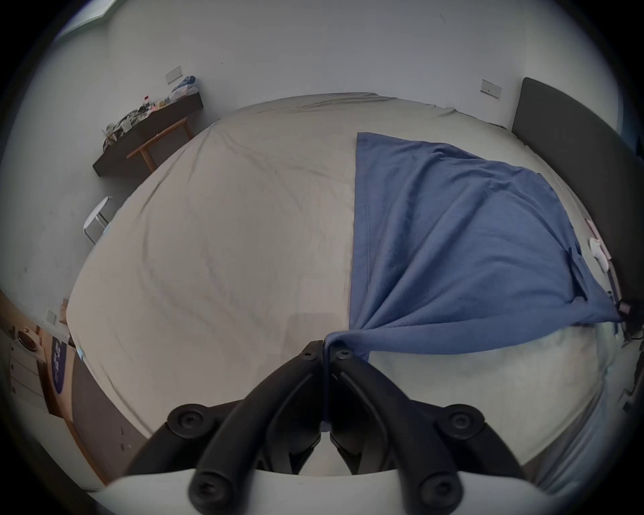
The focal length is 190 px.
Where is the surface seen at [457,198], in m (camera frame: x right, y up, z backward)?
(0.218, 0.097, -0.249)

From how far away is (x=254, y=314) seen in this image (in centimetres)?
19.3

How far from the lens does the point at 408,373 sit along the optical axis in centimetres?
14.6

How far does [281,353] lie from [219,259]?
0.154 m

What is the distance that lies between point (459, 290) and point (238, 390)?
24.6 cm

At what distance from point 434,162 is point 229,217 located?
40.8 cm

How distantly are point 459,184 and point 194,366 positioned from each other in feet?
1.596

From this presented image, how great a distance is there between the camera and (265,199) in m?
0.300

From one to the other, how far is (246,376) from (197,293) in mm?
125

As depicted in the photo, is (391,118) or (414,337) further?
(391,118)

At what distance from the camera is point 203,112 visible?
100.1 cm

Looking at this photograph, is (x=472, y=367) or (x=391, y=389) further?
(x=472, y=367)

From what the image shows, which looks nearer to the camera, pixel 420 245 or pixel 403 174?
pixel 420 245

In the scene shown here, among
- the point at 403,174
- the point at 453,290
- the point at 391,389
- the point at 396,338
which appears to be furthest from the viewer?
the point at 403,174

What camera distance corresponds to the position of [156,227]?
300 mm

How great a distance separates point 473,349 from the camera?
12.9 centimetres

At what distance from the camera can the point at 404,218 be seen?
235 mm

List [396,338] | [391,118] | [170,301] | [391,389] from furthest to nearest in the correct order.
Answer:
[391,118], [170,301], [396,338], [391,389]

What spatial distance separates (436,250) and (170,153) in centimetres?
141.4

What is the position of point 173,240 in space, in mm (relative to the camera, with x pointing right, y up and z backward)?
(-262, 31, -270)

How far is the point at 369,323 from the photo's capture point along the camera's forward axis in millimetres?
161

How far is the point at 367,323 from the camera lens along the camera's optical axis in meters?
0.163

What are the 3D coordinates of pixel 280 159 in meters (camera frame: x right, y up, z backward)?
(-0.092, 0.219, -0.381)
